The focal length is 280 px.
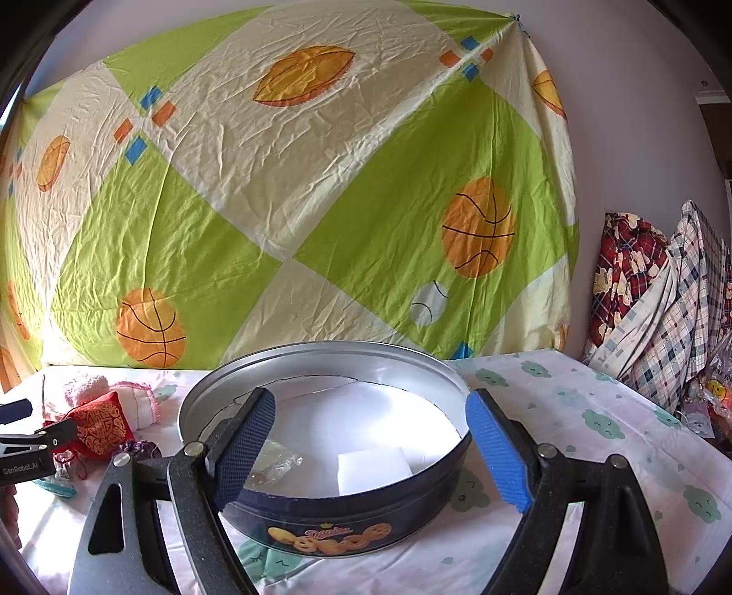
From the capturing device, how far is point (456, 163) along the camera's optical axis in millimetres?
382

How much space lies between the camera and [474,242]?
0.41 meters

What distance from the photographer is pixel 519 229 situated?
413 millimetres

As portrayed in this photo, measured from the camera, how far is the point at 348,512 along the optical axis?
4.98 inches

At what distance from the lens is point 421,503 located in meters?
0.15

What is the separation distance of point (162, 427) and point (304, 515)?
257mm

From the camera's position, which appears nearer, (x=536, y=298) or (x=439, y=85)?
(x=439, y=85)

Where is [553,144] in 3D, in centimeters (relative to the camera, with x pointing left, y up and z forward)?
(-34.6, 32.0, 37.1)

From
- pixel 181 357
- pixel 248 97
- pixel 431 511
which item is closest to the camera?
pixel 431 511

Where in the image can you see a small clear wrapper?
[275,462]

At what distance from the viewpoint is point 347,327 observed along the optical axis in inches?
17.01

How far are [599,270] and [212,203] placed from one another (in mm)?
743

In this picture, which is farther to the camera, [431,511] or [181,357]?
[181,357]

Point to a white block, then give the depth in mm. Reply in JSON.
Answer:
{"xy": [372, 472], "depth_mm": 185}

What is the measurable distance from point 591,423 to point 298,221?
45.9cm

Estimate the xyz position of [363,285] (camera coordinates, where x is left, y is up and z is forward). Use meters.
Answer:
(0.008, 0.044, 0.418)

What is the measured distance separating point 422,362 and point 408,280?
0.14 m

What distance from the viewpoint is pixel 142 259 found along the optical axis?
31.5 cm

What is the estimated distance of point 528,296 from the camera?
44.4 centimetres
